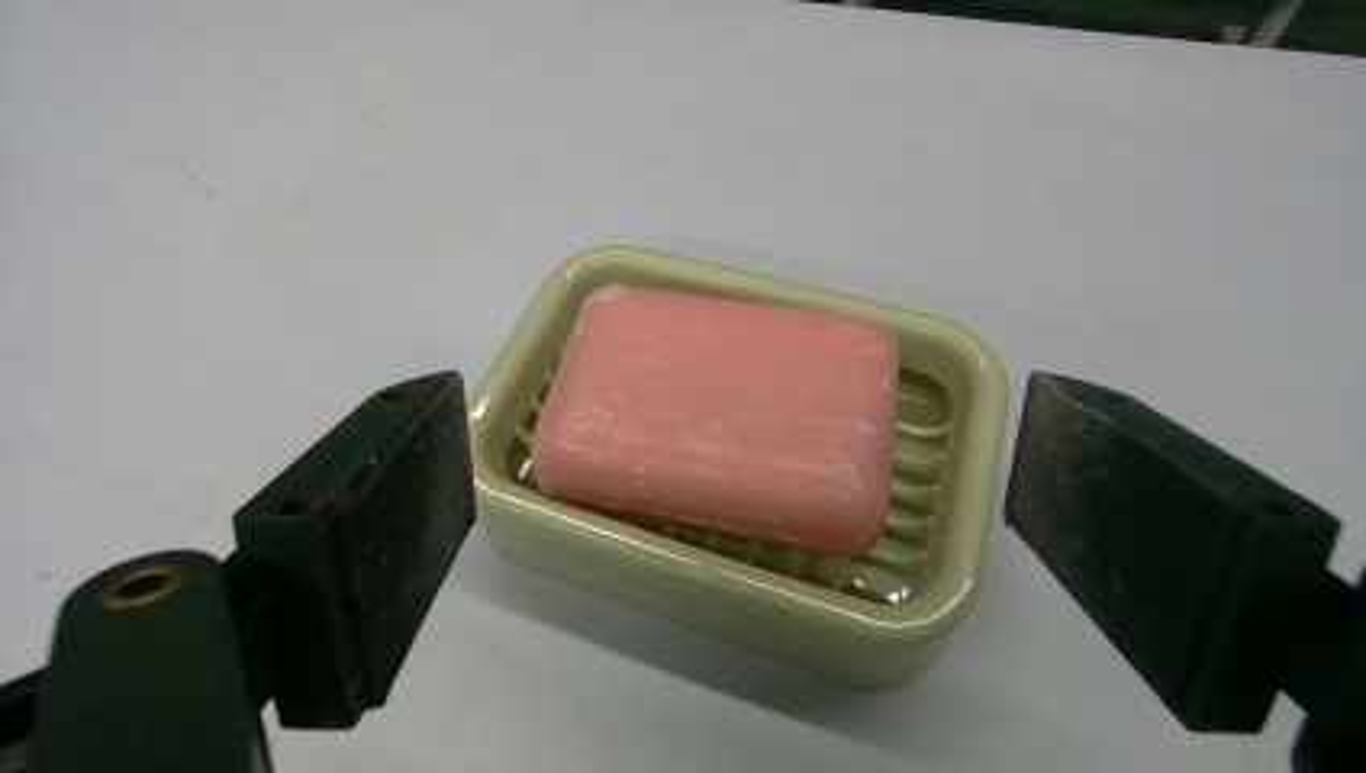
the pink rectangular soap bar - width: 0.053 meters
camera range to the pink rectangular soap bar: 0.149 meters
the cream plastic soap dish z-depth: 0.148 meters
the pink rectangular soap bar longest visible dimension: 0.074 meters
